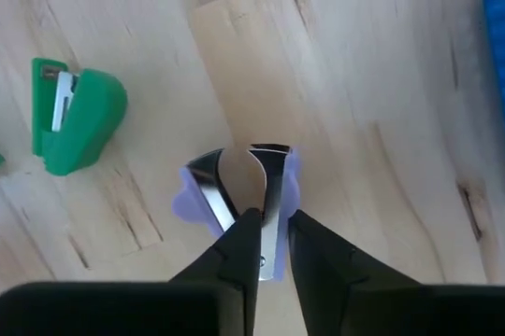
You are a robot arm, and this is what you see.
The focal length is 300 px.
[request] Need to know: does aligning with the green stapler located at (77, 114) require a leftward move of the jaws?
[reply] Yep.
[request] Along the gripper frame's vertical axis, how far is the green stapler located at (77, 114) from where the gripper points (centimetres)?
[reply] The TCP, moving up or down in the gripper's frame to center on the green stapler located at (77, 114), needs to go 3.8cm up.
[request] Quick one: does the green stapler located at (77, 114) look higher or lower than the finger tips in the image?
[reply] In the image, the green stapler located at (77, 114) appears higher than the finger tips.
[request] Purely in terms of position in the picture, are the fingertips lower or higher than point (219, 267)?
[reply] The fingertips are higher in the picture.
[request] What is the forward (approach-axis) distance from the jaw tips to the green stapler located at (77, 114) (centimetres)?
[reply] Around 0.6cm forward.
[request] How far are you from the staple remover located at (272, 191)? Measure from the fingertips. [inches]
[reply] The fingertips are 0.4in from the staple remover located at (272, 191).
